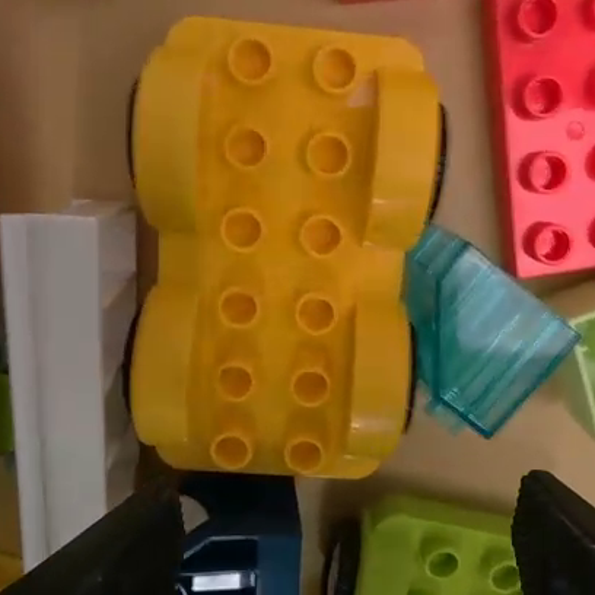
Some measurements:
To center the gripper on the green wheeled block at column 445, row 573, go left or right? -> right
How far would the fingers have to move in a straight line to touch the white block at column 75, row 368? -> 56 mm
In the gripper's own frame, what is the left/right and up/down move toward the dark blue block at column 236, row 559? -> left 25 mm; down 33 mm
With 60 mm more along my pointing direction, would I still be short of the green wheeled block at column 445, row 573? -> no
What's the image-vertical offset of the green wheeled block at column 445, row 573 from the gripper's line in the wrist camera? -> down 48 mm
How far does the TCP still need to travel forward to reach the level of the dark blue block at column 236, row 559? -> 16 mm
